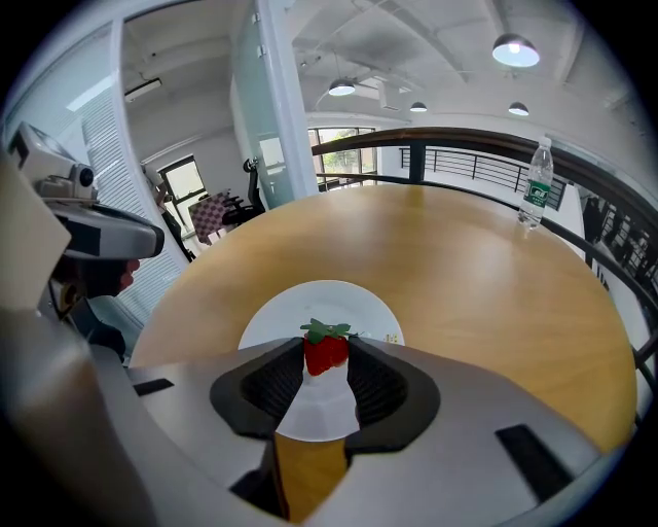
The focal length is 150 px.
Query: what is distance between point (207, 142) and point (369, 281)
A) 33.5 ft B) 22.0 ft C) 14.4 ft
Result: C
Query: Please report the distance between the lens and point (283, 200).
A) 3.1 ft B) 4.5 ft
Result: B
Query: Looking at this photo, what's the depth of point (207, 142)?
A) 16.4 ft B) 7.9 ft
Result: B
